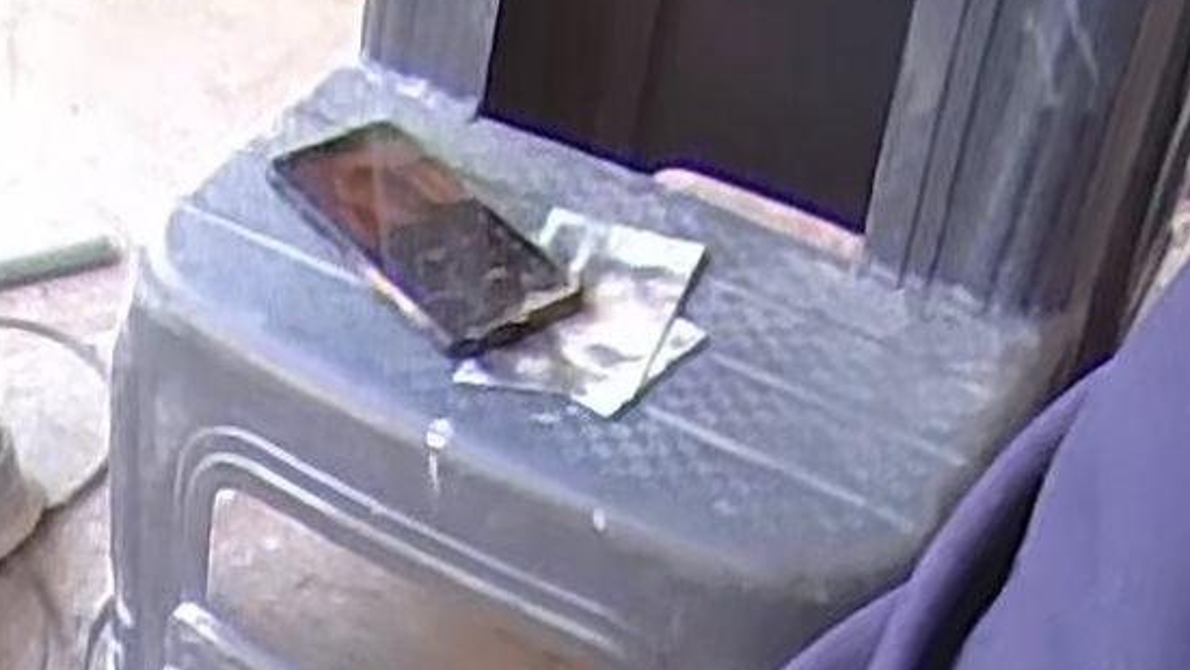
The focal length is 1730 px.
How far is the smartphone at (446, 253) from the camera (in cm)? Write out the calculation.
Opposite edges: (314, 140), (532, 330)
Real size across the line of sight: about 13.5 cm
Size in pixels = sqrt((532 - 314)^2 + (330 - 140)^2) = 289 px
Distance from the camera = focal length * real size / size in pixels = 1730 * 13.5 / 289 = 80.8 cm
